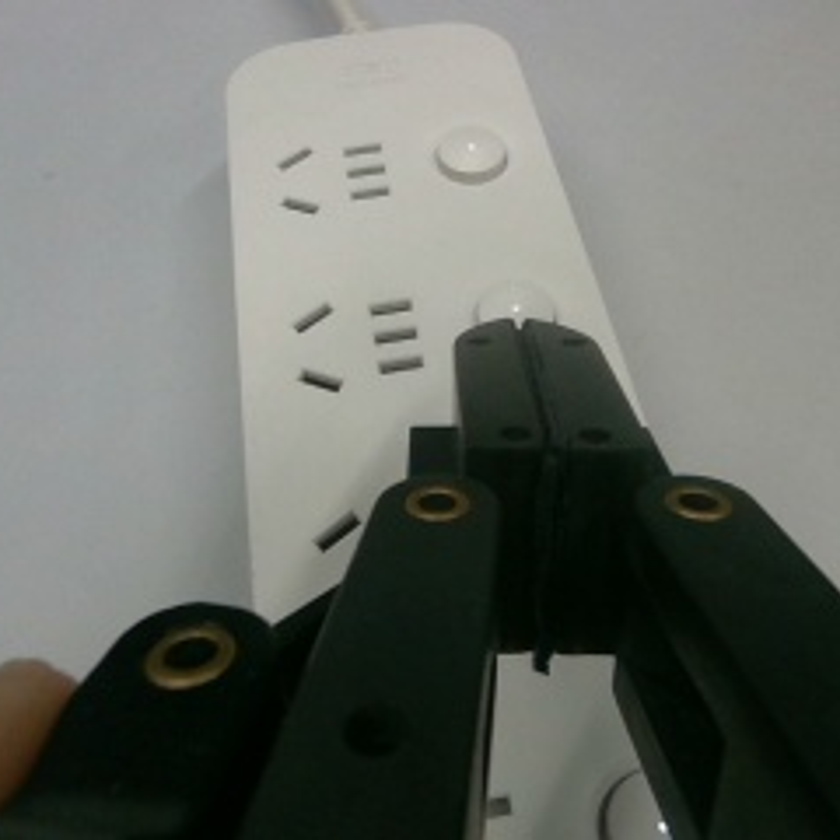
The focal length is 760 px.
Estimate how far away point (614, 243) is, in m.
0.189
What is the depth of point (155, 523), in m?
0.155
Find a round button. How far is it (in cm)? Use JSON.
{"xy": [474, 148], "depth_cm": 16.0}
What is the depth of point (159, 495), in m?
0.158
